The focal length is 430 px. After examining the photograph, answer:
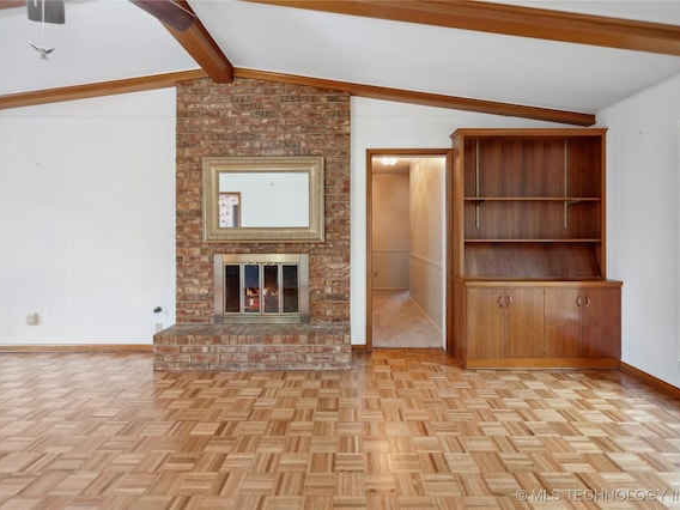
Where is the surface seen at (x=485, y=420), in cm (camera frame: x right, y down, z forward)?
(96, 110, 282)

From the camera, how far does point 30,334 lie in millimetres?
4746

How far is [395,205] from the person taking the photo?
9.58 meters

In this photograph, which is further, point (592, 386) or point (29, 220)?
point (29, 220)

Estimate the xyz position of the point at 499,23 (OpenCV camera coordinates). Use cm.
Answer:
(93, -135, 249)

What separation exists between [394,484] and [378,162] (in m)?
6.85

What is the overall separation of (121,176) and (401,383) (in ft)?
11.9

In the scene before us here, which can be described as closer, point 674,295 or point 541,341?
point 674,295

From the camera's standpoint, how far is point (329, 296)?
14.8ft

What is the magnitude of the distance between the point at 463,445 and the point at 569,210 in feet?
9.69

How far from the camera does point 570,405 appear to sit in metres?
3.06

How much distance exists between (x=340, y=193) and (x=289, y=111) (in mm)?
995

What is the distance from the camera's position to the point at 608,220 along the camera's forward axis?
4103 millimetres

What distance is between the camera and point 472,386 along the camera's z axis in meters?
3.50

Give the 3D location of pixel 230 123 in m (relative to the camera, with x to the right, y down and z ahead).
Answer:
(-1.14, -1.36, 4.52)

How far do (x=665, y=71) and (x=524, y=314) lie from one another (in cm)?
217

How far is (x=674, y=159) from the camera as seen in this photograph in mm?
3217

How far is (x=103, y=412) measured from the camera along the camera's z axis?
3.04 metres

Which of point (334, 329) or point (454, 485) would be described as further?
point (334, 329)

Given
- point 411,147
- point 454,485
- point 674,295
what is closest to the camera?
point 454,485

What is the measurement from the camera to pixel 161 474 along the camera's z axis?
222cm

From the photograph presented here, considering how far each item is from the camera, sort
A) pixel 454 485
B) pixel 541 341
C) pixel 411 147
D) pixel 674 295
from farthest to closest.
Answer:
pixel 411 147
pixel 541 341
pixel 674 295
pixel 454 485

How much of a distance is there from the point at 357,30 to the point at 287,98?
152 cm
